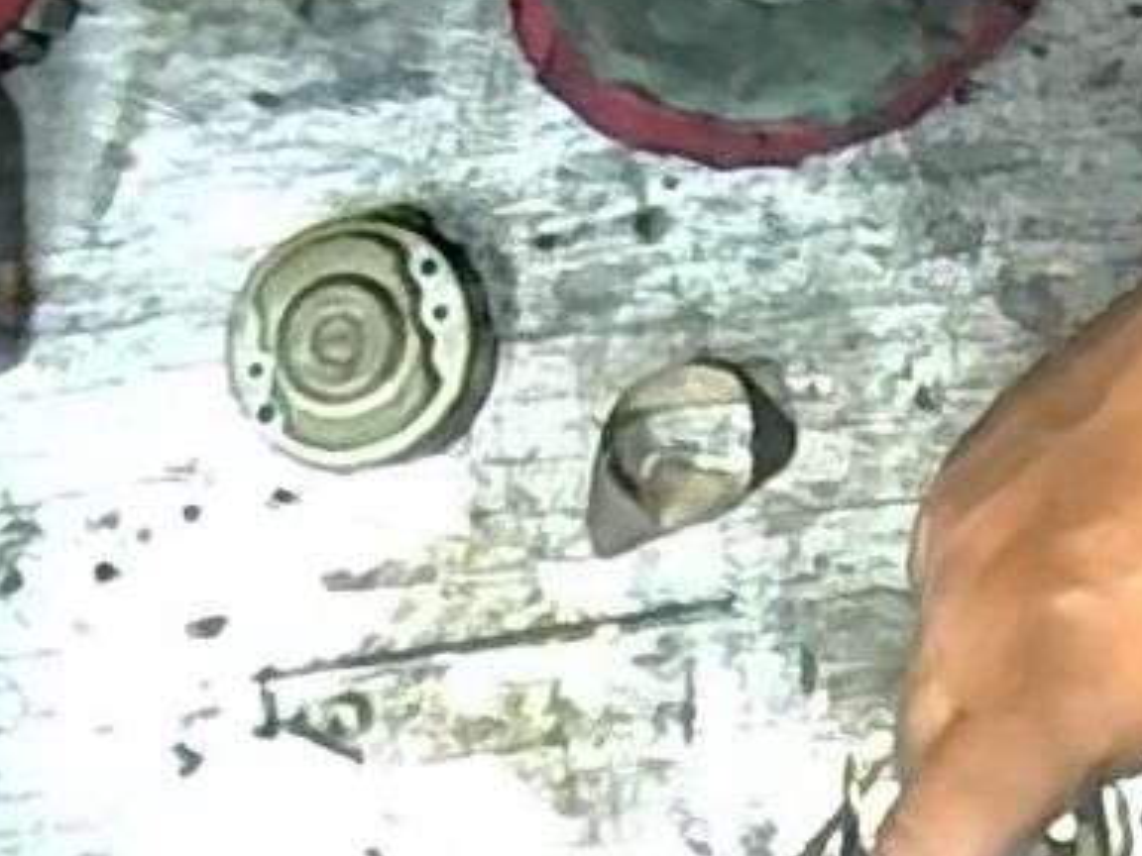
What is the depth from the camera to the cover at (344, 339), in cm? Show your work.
Edge pixels: (227, 339), (496, 339)
Actual size parallel to the image plane: about 8.0 cm
Apparent size = 496 - 227 = 269 px
Focal length: about 1810 px
Depth = focal length * actual size / apparent size = 1810 * 8.0 / 269 = 53.8 cm
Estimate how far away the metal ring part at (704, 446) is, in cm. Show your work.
Edge pixels: (586, 501), (796, 423)
Actual size parallel to the image plane: about 6.6 cm
Apparent size = sqrt((796 - 586)^2 + (501 - 423)^2) = 224 px
Depth = focal length * actual size / apparent size = 1810 * 6.6 / 224 = 53.3 cm
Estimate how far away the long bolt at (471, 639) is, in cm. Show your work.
Edge pixels: (253, 682), (734, 600)
Actual size parallel to the image plane: about 14.4 cm
Apparent size = sqrt((734 - 253)^2 + (682 - 600)^2) = 488 px
Depth = focal length * actual size / apparent size = 1810 * 14.4 / 488 = 53.4 cm
